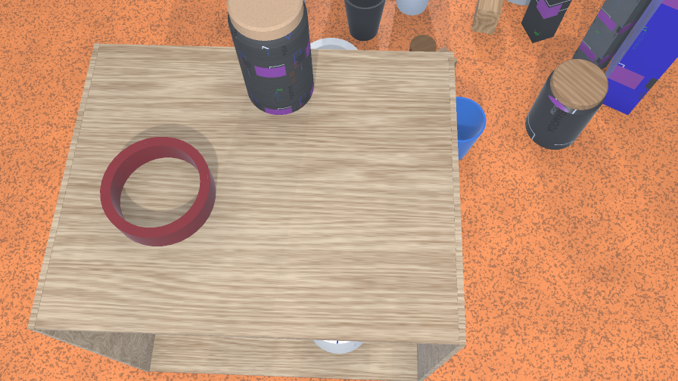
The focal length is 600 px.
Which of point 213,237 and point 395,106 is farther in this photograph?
point 395,106

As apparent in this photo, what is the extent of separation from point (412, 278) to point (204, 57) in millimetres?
295

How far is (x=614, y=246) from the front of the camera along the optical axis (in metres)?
0.842

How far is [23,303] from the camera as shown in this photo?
82.1 centimetres

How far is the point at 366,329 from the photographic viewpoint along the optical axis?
1.602ft

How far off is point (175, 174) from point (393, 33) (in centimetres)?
55.6

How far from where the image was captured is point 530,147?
0.904m

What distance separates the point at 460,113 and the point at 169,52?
436mm

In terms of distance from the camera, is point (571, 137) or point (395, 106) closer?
point (395, 106)

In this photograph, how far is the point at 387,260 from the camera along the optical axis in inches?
20.09

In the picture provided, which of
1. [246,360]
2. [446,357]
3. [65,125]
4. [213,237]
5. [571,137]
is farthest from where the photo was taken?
[65,125]

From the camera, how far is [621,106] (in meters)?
0.912

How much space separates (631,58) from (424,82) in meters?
0.410

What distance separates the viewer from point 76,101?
0.944 m

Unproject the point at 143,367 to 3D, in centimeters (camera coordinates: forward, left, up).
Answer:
(75.5, 24.4, -22.1)

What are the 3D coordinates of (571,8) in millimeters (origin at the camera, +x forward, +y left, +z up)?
(1002, -386, 302)

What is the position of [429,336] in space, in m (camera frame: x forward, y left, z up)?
(0.485, -0.073, -0.118)

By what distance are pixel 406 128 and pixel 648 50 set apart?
0.440m

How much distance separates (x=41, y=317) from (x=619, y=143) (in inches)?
31.42

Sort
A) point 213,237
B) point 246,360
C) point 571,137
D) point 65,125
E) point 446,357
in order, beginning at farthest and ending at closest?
point 65,125 > point 571,137 > point 246,360 > point 446,357 > point 213,237

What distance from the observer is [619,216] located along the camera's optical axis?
0.859 m

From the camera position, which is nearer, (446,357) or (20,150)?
(446,357)

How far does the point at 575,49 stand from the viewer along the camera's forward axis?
97.0 cm
